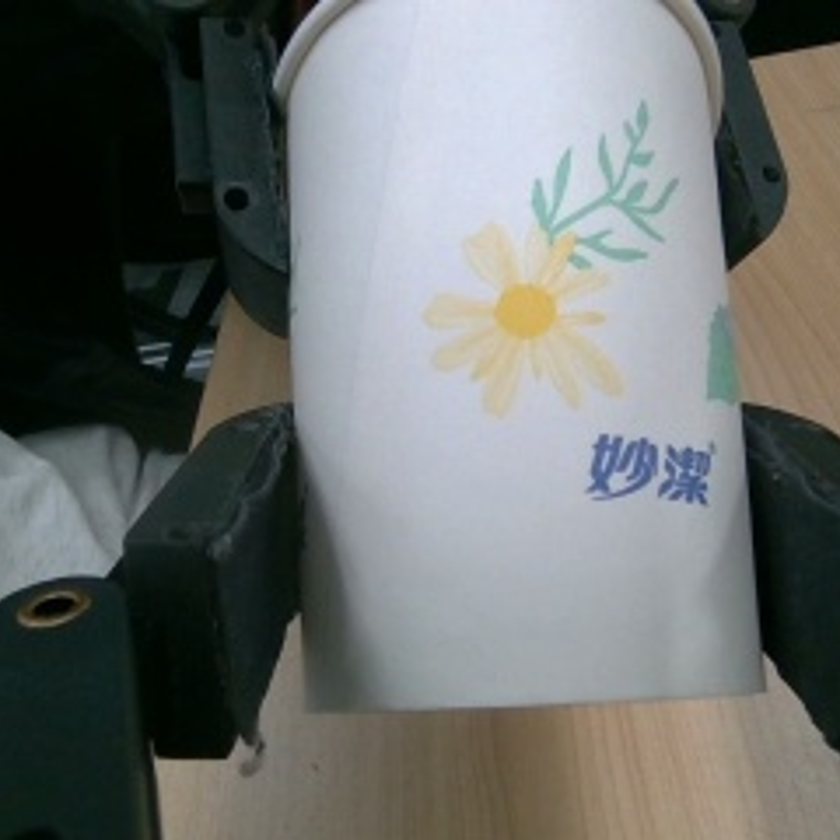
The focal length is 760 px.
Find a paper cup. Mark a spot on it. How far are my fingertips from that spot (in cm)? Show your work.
Where the fingertips would meet: pixel (510, 463), depth ~ 11.2 cm
Paper cup: pixel (526, 561), depth ~ 7.4 cm
Forward = object depth - fingertip depth = 7.4 - 11.2 = -3.8 cm
Right of the fingertips ~ -0.1 cm
Down from the fingertips ~ 0.7 cm
Straight-line distance = sqrt(forward**2 + right**2 + down**2) = sqrt((-3.8)**2 + (-0.1)**2 + 0.7**2) = 3.9 cm
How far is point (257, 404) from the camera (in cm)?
31.5
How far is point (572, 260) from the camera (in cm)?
7.8
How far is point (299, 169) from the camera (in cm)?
9.3
